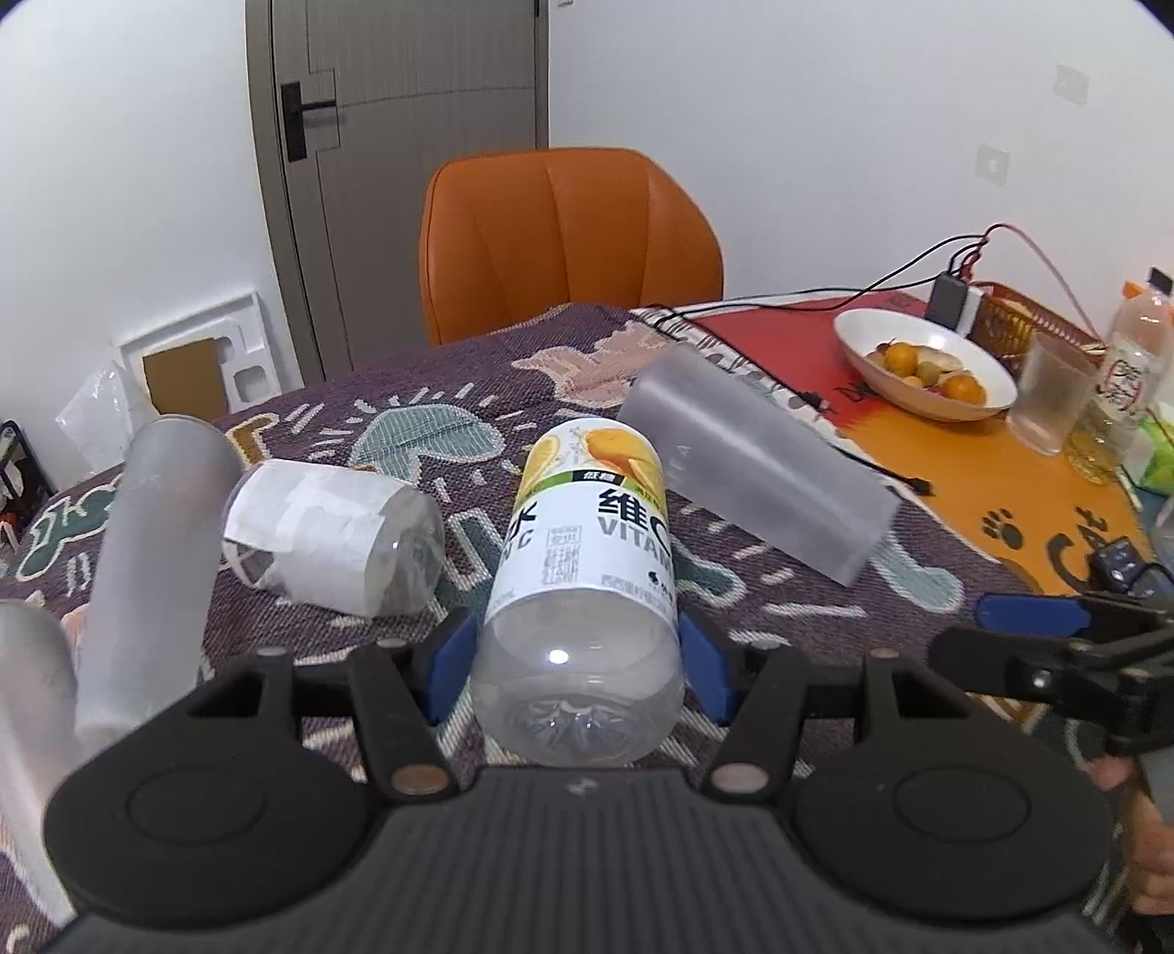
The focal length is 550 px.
Question: Is the gripper opening of 90 mm wide enough to fit around the frosted cup @ (731, 452)? Return JSON.
Answer: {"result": true}

Question: The lemon label @ (588, 521) stays put; to reach it, must the frosted cup @ (731, 452) move farther from the camera or closer to it? Return JSON.
Answer: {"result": "closer"}

Question: Would getting the patterned cloth @ (450, 419) to the lemon label @ (588, 521) involve moving it closer to the camera or farther from the camera? Return JSON.
Answer: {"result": "closer"}

Question: With the patterned cloth @ (450, 419) as the goal, is the required motion of the frosted cup @ (731, 452) to the left or to the right in the image? Return JSON.
Answer: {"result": "left"}

